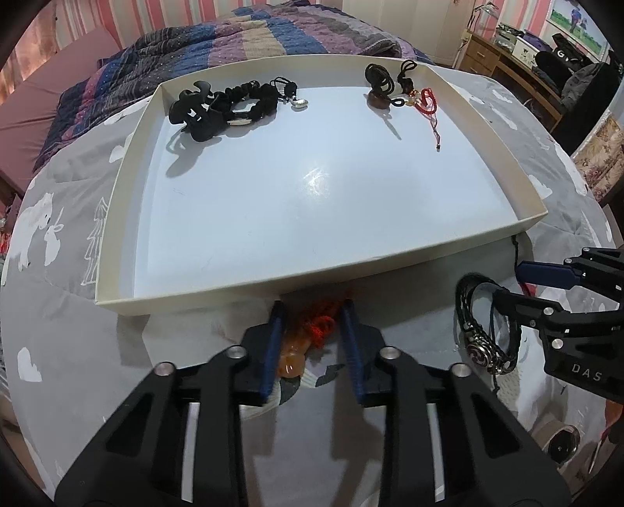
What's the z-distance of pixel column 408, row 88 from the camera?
That's 22.2 cm.
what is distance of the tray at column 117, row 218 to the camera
That's 11.7 cm.
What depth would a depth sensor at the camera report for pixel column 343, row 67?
Roughly 21.2 cm from the viewpoint.
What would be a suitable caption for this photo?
A robot gripper reaches for a small orange ornament beside a shallow white box holding corded jewellery.
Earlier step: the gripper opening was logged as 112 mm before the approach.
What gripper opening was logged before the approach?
112 mm
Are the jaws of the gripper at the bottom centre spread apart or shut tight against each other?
They are spread apart, with a gap between the two tips.
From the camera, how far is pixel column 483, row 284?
About 13.3 cm from the camera.
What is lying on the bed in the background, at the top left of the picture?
A striped, multicoloured blanket
